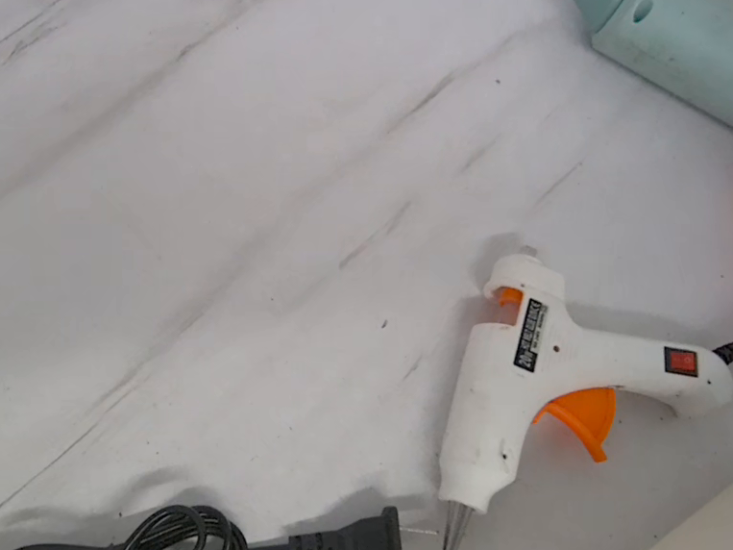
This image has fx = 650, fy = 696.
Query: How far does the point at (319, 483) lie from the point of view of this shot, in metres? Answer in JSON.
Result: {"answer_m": 0.254}
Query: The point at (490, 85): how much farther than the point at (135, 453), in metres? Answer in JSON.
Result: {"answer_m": 0.104}
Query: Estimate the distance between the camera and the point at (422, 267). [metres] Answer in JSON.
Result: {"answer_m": 0.297}
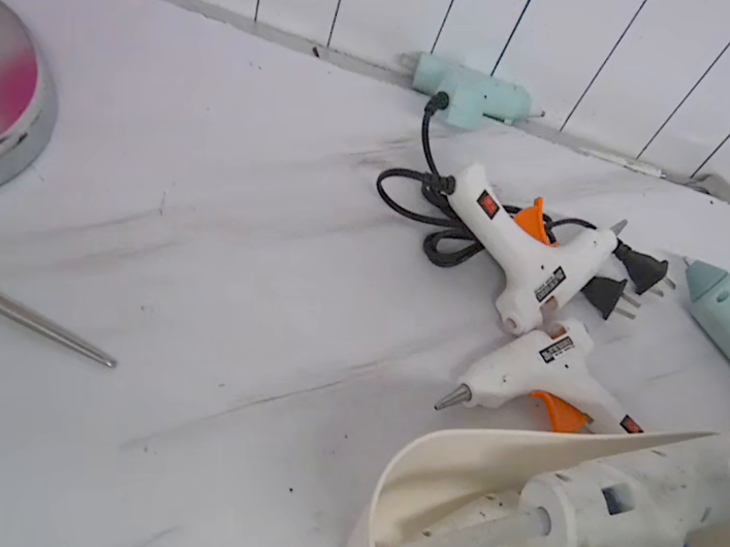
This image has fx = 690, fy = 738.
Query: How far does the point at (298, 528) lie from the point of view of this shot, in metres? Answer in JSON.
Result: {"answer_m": 0.350}
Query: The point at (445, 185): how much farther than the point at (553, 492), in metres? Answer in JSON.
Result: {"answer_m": 0.168}
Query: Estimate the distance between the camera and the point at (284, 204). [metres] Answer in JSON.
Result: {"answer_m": 0.464}
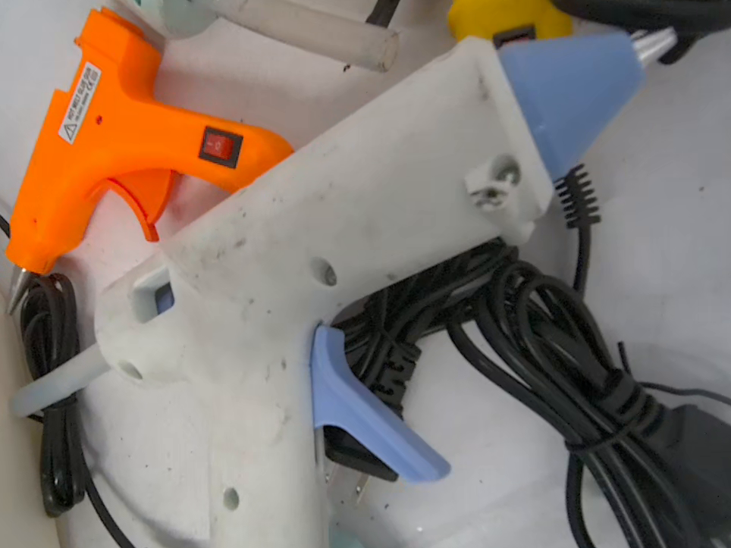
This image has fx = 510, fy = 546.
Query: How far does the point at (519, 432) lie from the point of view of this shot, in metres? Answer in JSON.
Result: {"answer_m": 0.169}
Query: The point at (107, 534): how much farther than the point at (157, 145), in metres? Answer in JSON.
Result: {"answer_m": 0.028}
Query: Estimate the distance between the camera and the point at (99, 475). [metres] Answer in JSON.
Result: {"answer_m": 0.208}
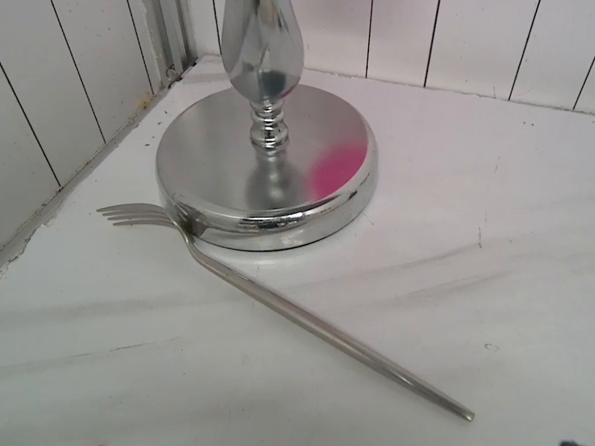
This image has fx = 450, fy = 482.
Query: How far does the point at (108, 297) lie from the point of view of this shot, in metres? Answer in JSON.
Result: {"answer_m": 0.241}
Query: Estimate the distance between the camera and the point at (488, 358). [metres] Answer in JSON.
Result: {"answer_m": 0.213}
